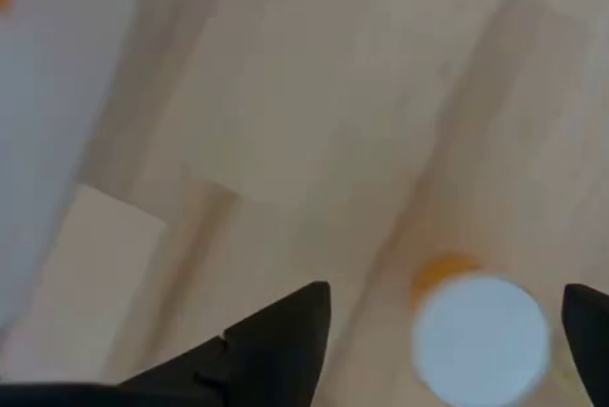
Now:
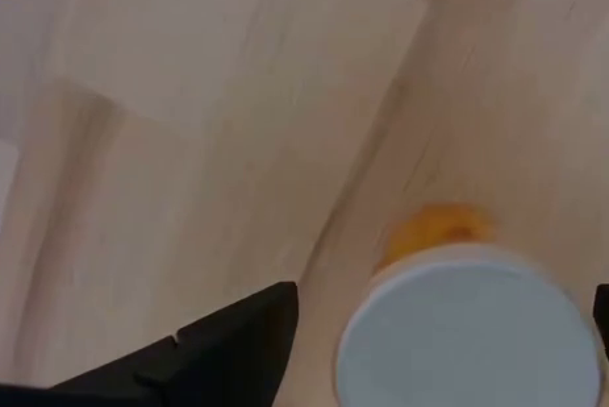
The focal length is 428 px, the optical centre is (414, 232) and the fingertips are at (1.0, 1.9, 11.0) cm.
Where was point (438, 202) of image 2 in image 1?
[447, 254]
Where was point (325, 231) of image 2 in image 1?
[373, 274]
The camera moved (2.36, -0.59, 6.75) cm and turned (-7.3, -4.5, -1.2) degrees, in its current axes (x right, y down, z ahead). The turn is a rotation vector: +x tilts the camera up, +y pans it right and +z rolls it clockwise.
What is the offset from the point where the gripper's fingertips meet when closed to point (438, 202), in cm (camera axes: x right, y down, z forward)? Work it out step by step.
In image 1: (447, 254)
Lens distortion: small
Corrected for the turn = (447, 254) rotated by (7.3, 4.5, 1.2) degrees = (481, 200)
Shift in x = 481 - 438 = 43 px
Pixels from centre = 481 - 414 = 67 px
Depth = (focal length * move right - pixels from centre * move ahead) / shift = (428 * 2.36 - 67 * 6.75) / 43 = (1010.08 - 452.25) / 43 = 557.83 / 43 = 13.0 cm
Right of the camera = (x - centre x) * depth / focal length = (438 - 414) * 13.0 / 428 = 0.7 cm
Down from the camera = (y - centre y) * depth / focal length = (202 - 232) * 13.0 / 428 = -0.9 cm
From the fingertips = (right, down, depth) - fingertips = (0.7, -0.9, 13.0) - (1.0, 1.9, 11.0) = (-0.3, -2.8, 2.0) cm
Would the fingertips close on that exact spot? no
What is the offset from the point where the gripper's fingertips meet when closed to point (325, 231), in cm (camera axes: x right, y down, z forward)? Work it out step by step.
In image 1: (373, 274)
Lens distortion: small
Corrected for the turn = (373, 274) rotated by (7.3, 4.5, 1.2) degrees = (407, 219)
Shift in x = 407 - 325 = 82 px
Pixels from centre = 407 - 414 = -7 px
Depth = (focal length * move right - pixels from centre * move ahead) / shift = (428 * 2.36 - (-7) * 6.75) / 82 = (1010.08 - (-47.25)) / 82 = 1057.33 / 82 = 12.9 cm
Right of the camera = (x - centre x) * depth / focal length = (325 - 414) * 12.9 / 428 = -2.7 cm
Down from the camera = (y - centre y) * depth / focal length = (231 - 232) * 12.9 / 428 = 0.0 cm
From the fingertips = (right, down, depth) - fingertips = (-2.7, 0.0, 12.9) - (1.0, 1.9, 11.0) = (-3.7, -1.9, 1.9) cm
Would the fingertips close on that exact spot? no
